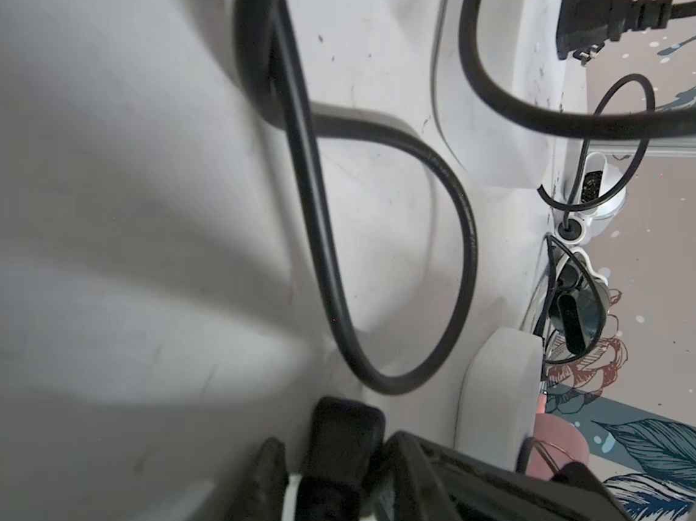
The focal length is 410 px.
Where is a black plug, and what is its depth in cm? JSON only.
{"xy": [347, 423], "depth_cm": 10.2}
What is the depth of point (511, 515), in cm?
9.8
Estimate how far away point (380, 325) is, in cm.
13.4
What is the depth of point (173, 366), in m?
0.071
